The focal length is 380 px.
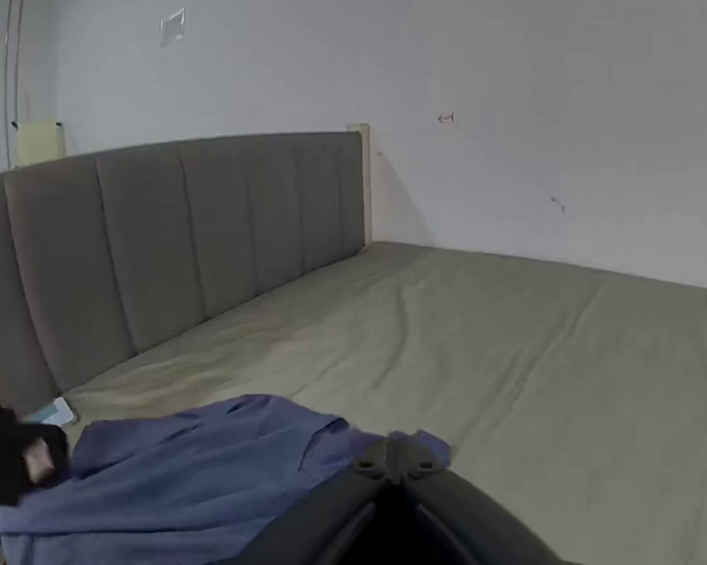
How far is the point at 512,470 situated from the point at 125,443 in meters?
0.43

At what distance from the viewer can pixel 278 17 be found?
1.17m

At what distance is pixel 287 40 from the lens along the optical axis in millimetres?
1188

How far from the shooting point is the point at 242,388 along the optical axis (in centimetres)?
51.6

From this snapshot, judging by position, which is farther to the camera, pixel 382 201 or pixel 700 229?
pixel 382 201

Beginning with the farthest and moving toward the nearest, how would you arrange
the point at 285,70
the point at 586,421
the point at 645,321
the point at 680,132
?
the point at 285,70, the point at 680,132, the point at 645,321, the point at 586,421

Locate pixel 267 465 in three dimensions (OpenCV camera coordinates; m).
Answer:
(-0.094, 0.190, 0.369)

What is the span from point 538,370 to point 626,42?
85.1cm

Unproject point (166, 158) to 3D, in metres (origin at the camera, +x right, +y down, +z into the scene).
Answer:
(-0.332, -0.215, 0.608)

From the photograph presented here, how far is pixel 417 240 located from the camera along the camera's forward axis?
118.5 centimetres

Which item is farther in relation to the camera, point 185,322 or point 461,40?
point 461,40

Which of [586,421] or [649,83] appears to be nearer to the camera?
[586,421]

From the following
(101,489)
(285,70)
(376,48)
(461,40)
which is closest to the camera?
(101,489)

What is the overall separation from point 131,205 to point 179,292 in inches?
7.42

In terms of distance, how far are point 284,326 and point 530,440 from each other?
0.46 m

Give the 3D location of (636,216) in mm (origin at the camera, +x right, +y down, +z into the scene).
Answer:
(725, -175, 802)

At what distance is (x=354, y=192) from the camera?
1.11m

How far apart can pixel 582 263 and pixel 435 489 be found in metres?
1.05

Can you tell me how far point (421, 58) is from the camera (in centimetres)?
97.8

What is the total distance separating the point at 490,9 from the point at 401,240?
0.76m

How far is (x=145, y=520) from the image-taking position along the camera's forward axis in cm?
29.2

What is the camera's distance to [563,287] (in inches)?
30.88

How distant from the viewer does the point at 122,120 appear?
194.1cm
